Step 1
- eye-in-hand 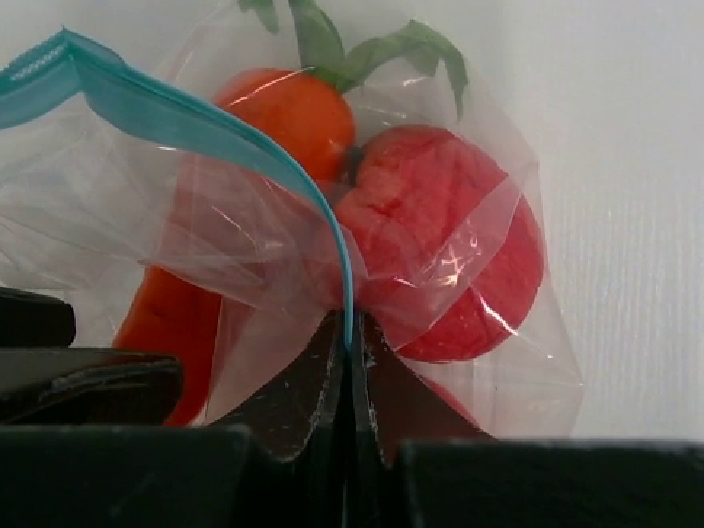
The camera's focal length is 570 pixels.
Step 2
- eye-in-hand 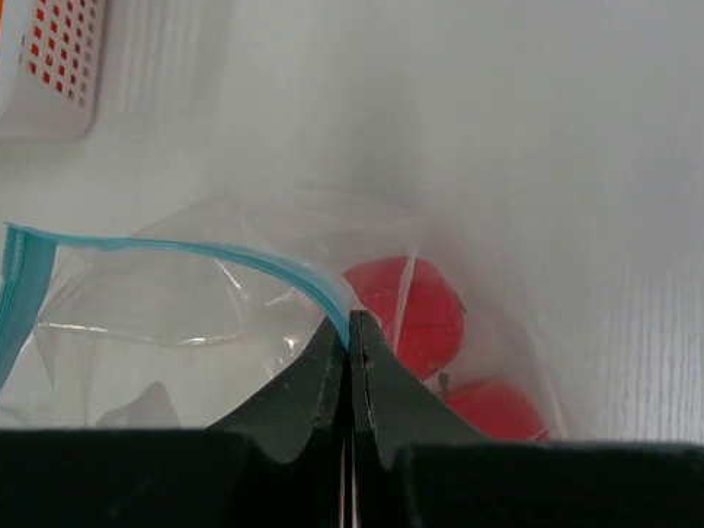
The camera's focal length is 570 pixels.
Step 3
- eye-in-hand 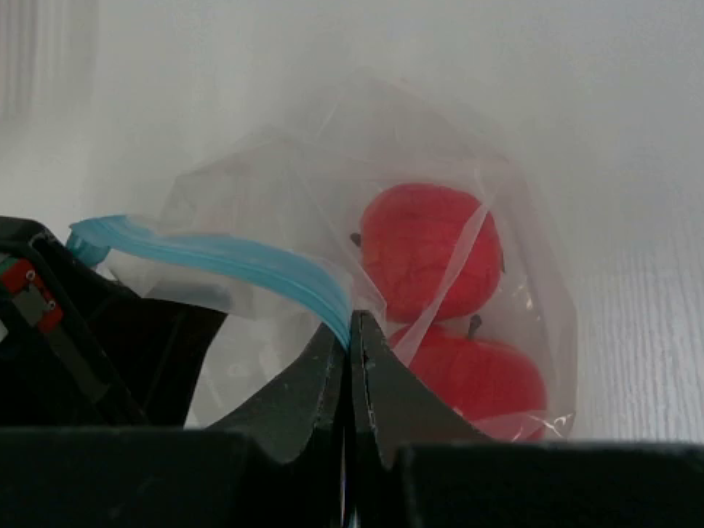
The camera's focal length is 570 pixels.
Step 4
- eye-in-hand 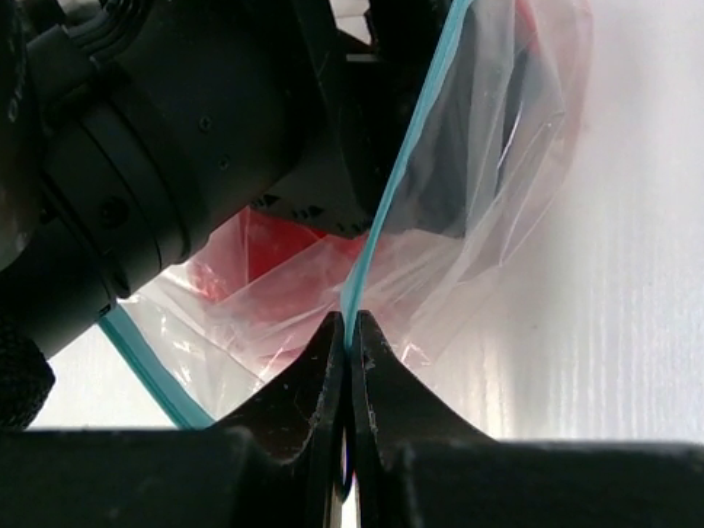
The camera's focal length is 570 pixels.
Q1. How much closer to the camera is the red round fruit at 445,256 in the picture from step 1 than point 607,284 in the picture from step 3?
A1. 12.9 centimeters

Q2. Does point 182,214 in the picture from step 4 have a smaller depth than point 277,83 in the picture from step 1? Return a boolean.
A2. true

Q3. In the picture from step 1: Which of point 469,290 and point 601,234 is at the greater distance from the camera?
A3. point 601,234

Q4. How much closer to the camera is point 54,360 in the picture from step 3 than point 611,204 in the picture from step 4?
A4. 6.8 centimeters

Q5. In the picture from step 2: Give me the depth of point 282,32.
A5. 35.7 centimeters

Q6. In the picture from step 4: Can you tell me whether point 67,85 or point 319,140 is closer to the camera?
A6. point 67,85

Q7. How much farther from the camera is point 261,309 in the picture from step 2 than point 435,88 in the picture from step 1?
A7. 12.6 centimeters

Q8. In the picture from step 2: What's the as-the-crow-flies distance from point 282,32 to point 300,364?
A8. 30.3 centimeters

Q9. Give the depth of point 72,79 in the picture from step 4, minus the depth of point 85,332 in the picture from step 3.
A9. -4.9 centimeters

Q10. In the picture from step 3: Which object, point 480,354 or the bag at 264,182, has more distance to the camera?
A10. the bag at 264,182

